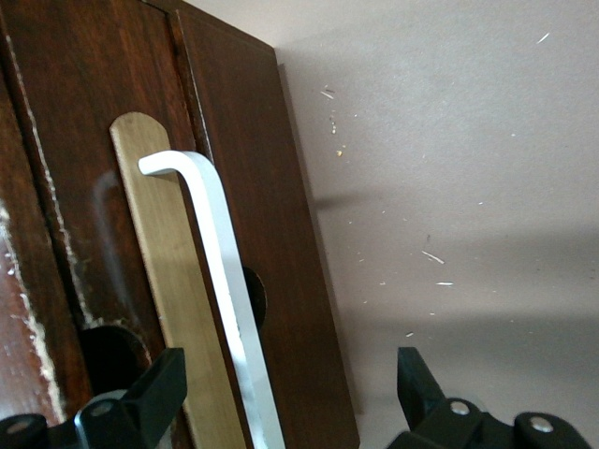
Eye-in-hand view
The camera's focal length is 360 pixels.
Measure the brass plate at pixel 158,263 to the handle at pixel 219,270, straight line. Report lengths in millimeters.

28 mm

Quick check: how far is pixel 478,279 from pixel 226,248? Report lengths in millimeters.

187 mm

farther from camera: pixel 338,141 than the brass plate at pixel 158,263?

yes

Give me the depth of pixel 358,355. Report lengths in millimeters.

306 mm

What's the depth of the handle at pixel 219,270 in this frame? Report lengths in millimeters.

149 mm

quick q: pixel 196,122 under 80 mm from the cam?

no

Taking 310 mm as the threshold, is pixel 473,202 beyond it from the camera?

no

